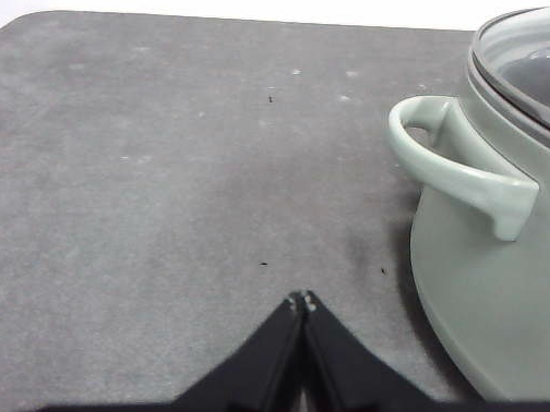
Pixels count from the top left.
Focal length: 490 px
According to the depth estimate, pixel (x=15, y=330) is 262 mm from the camera.
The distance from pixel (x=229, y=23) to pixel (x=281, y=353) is 680 mm.
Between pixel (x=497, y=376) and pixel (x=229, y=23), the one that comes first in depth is pixel (x=497, y=376).
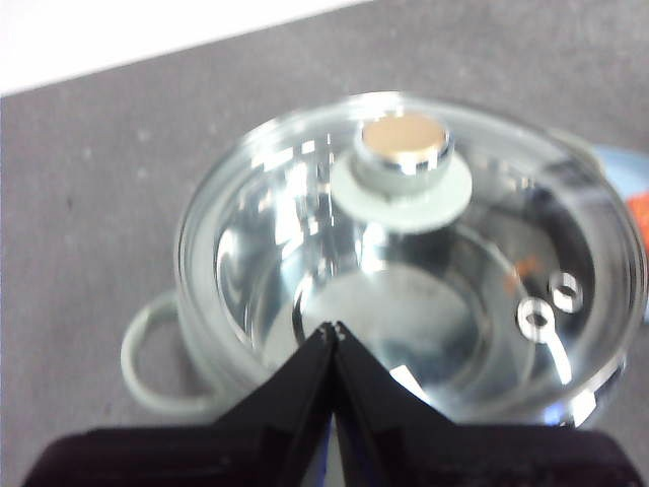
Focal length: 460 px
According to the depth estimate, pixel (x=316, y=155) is 320 mm from the camera.
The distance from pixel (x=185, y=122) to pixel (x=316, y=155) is 319 mm.
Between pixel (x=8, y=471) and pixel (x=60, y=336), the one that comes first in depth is pixel (x=8, y=471).
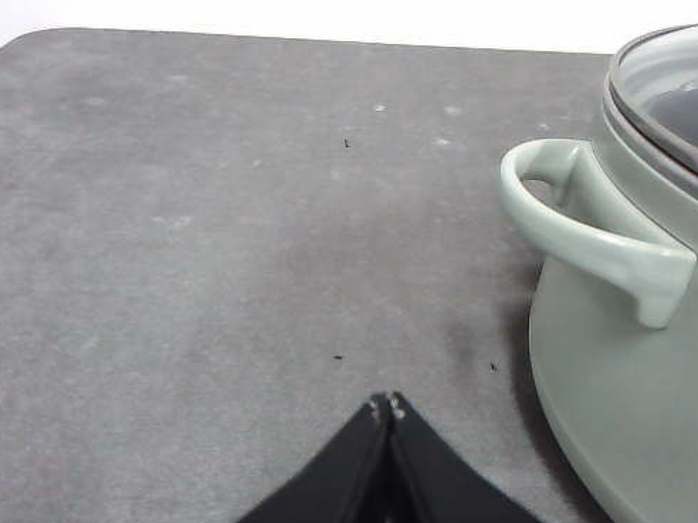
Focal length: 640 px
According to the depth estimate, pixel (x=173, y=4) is 724 mm from the camera.
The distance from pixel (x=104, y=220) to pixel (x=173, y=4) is 412 mm.
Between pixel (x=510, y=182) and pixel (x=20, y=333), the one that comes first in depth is pixel (x=510, y=182).
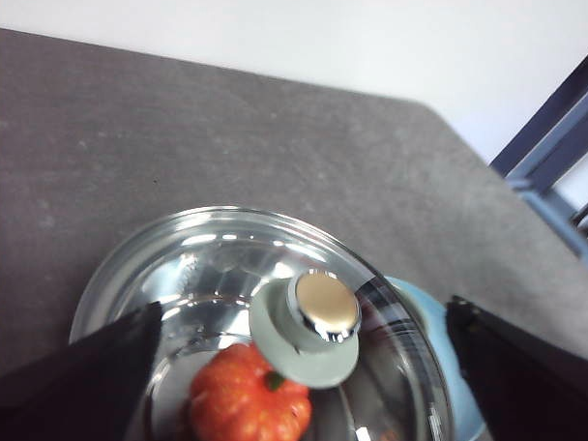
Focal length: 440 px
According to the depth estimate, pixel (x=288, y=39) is 804 mm from the camera.
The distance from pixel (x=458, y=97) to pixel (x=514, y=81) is 166 mm.
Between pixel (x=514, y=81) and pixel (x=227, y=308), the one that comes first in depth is pixel (x=227, y=308).
